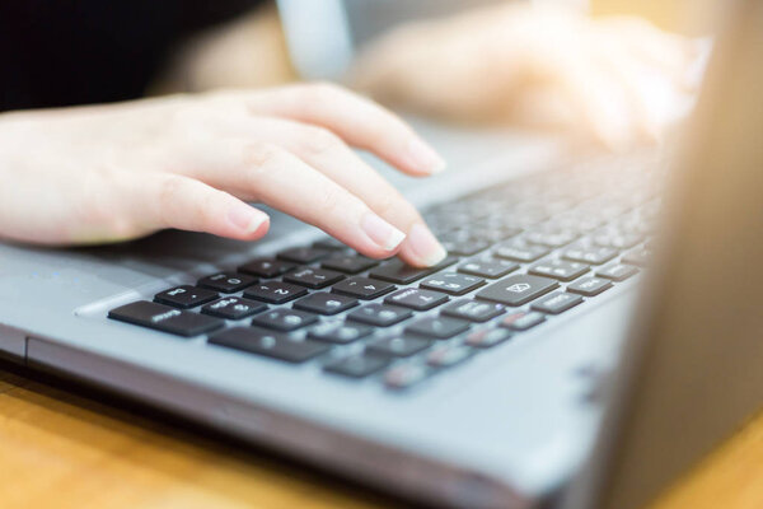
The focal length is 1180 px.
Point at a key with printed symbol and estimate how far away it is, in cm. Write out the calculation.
Location: (268, 344)
Endpoints: (210, 336), (327, 350)
Span in pixels = sqrt((327 - 210)^2 + (350 - 336)^2) = 118 px
Physical span ≈ 3.4 cm
Depth = focal length * physical span / span in pixels = 1180 * 3.4 / 118 = 34.0 cm
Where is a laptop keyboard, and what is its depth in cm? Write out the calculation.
Location: (433, 304)
Endpoints: (108, 316), (654, 220)
Span in pixels = sqrt((654 - 108)^2 + (316 - 220)^2) = 554 px
Physical span ≈ 18.3 cm
Depth = focal length * physical span / span in pixels = 1180 * 18.3 / 554 = 39.0 cm
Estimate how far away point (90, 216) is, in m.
0.46
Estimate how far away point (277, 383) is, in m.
0.32
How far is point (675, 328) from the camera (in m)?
0.28
